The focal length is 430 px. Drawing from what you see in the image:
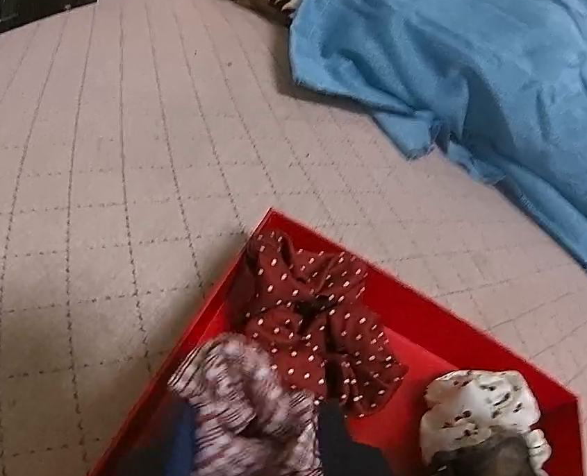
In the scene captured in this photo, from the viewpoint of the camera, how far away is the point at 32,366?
15.0 centimetres

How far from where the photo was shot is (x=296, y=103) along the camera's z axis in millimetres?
420

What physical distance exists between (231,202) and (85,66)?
8.97 inches

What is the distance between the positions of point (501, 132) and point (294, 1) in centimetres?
30.8

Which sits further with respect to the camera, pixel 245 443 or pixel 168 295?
pixel 168 295

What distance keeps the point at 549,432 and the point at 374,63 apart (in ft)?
1.37

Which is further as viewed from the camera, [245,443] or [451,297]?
[451,297]

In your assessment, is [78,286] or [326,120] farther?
[326,120]

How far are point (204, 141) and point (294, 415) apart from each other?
24.6 centimetres

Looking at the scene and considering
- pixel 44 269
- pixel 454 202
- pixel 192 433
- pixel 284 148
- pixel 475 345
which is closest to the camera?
pixel 192 433

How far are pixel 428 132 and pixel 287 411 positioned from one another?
399 millimetres

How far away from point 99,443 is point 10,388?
0.149 ft

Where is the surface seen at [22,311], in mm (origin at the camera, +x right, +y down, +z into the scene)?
(-125, 31, 167)

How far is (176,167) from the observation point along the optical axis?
28.3 centimetres

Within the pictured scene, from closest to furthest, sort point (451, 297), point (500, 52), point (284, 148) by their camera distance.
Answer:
point (451, 297) < point (284, 148) < point (500, 52)

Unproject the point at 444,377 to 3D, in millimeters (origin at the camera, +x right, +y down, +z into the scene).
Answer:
(82, 71, 208)

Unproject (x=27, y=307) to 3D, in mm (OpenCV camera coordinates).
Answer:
(-123, 29, 169)

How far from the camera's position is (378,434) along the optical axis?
0.614ft

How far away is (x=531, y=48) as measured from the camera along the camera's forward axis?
47.1 cm

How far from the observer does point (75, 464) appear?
0.13 metres

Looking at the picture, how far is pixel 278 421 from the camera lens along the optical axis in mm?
117

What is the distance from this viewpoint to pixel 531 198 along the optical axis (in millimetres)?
481

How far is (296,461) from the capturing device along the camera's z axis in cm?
11.2
